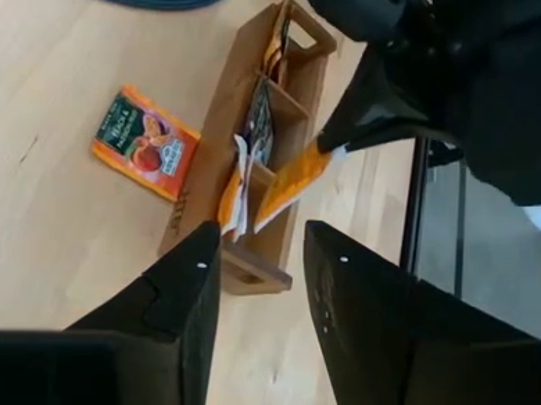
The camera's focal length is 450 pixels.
Input: Which way must the camera pan, left or right, for the orange-red packet at column 143, row 143 to leave the frame without ever passing the middle?
Output: Right.
Input: Which side of the photo is the orange-red packet at column 143, row 143 on, right or left?
Output: Left.
